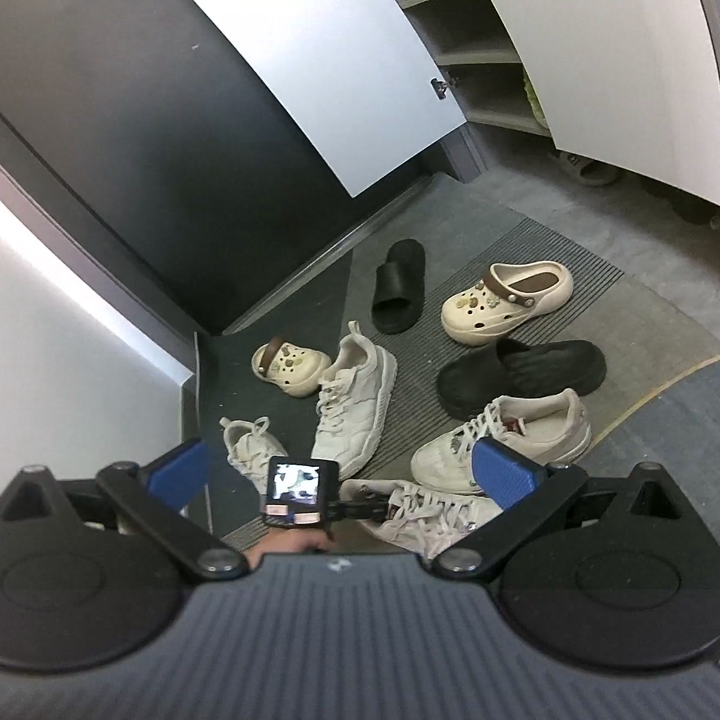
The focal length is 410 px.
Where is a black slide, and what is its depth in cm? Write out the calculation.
Position in the image: (397, 303)
Endpoints: (376, 283), (423, 289)
Size in pixels = √((423 - 376)² + (289 - 283)²) = 47 px
True size ≈ 10.5 cm
Depth = focal length · true size / size in pixels = 410 · 10.5 / 47 = 91.6 cm
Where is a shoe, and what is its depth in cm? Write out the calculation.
Position in the image: (357, 386)
Endpoints: (319, 393), (386, 409)
Size in pixels = √((386 - 319)² + (409 - 393)²) = 69 px
True size ≈ 12.4 cm
Depth = focal length · true size / size in pixels = 410 · 12.4 / 69 = 73.7 cm
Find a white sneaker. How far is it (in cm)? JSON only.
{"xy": [545, 428], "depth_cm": 48.8}
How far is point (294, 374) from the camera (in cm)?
88.5
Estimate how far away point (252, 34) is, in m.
0.706
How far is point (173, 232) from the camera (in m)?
1.103
